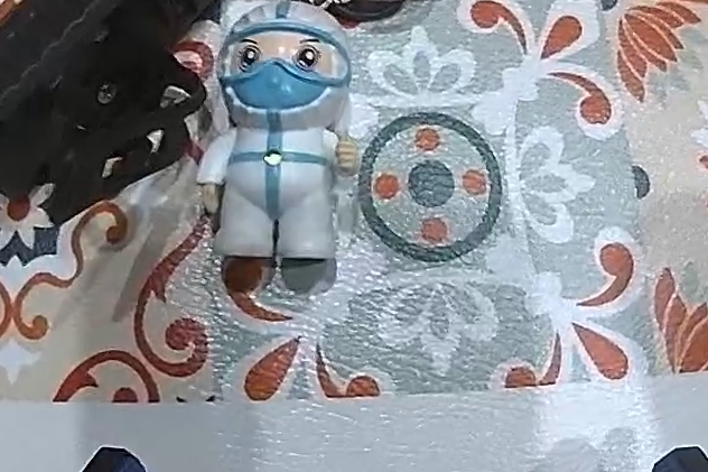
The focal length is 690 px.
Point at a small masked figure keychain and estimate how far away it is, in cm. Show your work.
Location: (272, 172)
Endpoints: (262, 259), (306, 2)
Apparent span = √((306 − 262)² + (259 − 2)²) = 261 px
Real span ≈ 4.9 cm
Depth = focal length × real span / apparent span = 690 × 4.9 / 261 = 13.0 cm
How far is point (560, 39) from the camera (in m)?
0.153
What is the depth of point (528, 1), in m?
0.155
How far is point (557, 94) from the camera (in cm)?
15.0
